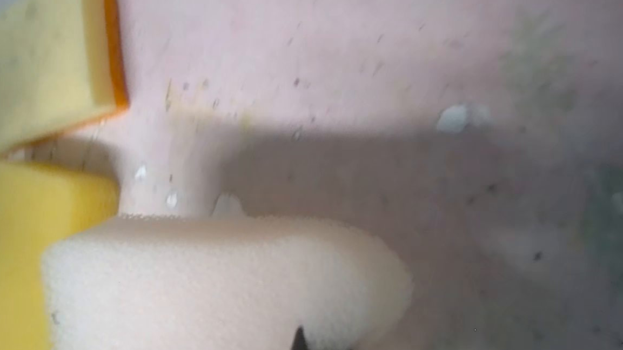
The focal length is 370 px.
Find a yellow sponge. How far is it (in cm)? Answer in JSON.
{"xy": [35, 67], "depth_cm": 18.0}
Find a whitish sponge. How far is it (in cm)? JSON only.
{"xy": [183, 301], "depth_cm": 9.5}
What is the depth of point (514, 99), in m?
0.12
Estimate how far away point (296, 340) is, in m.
0.09
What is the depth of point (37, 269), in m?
0.16
